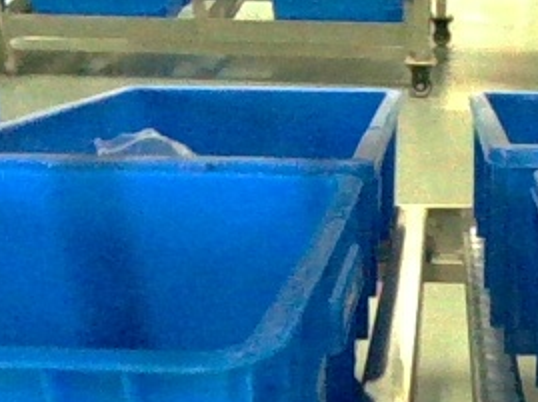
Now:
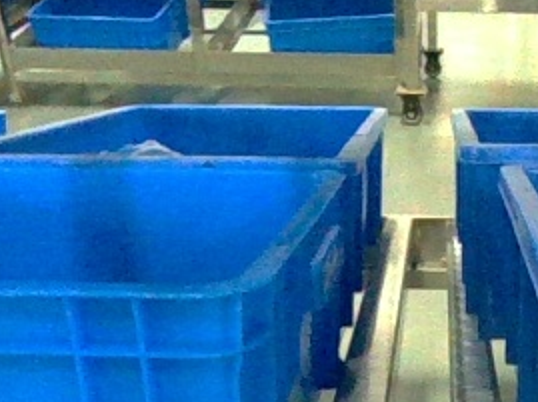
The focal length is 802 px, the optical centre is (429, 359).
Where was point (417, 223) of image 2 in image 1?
[431, 212]
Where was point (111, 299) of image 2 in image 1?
[96, 372]
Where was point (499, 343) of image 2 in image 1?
[528, 359]
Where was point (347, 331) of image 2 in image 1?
[362, 344]
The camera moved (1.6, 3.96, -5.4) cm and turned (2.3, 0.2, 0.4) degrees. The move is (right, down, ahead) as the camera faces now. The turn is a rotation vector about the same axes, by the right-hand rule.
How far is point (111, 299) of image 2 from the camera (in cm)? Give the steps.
Same point in image 1: (96, 372)
Lens distortion: small
Corrected for the turn = (96, 372) rotated by (-2.3, -0.2, -0.4) degrees = (92, 407)
Disparity in y = 407 - 299 = 108 px
Pixels from centre = 407 - 359 = 48 px
Depth = (focal length * move down - pixels from centre * move ahead) / disparity = (802 * 3.96 - 48 * (-5.4)) / 108 = (3175.92 - (-259.2)) / 108 = 3435.12 / 108 = 31.8 cm
